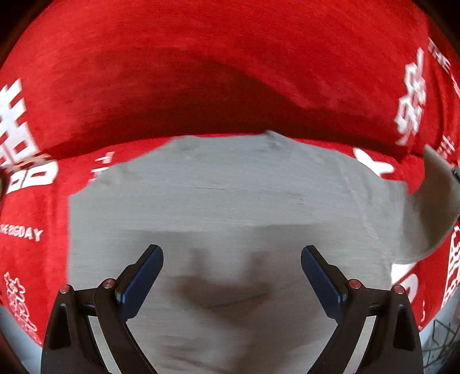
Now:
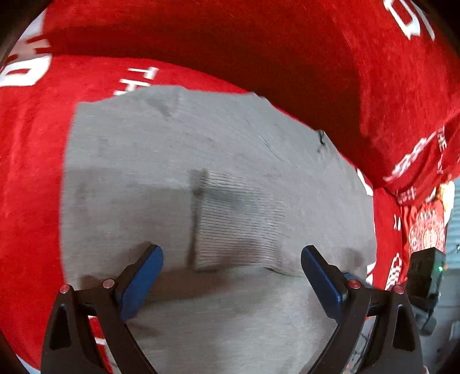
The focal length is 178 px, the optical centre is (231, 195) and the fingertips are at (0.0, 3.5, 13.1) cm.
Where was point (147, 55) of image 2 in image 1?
[107, 144]
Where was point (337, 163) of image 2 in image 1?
[302, 157]
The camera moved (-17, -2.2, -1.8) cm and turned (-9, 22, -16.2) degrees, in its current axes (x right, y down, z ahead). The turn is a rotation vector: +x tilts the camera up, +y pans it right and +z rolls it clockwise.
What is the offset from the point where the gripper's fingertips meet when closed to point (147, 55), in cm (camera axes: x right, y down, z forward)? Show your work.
Same point in image 1: (107, 144)
Lens distortion: too large to triangulate
Estimated depth ≈ 15.4 cm
Right of the camera ≈ -10.7 cm
Down from the camera ≈ -17.7 cm
Offset = (right, down, depth) − fingertips = (-10.7, -17.7, 15.4) − (0.0, 3.5, 13.1) = (-10.7, -21.2, 2.3) cm
Between the fingers? no
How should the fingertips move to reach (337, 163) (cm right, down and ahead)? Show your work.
Same point in image 1: (302, 157)
Lens distortion: too large to triangulate
Estimated depth ≈ 27.4 cm
Right of the camera ≈ 19.0 cm
Down from the camera ≈ -5.6 cm
Offset = (right, down, depth) − fingertips = (19.0, -5.6, 27.4) − (0.0, 3.5, 13.1) = (19.0, -9.1, 14.3) cm
Between the fingers? no
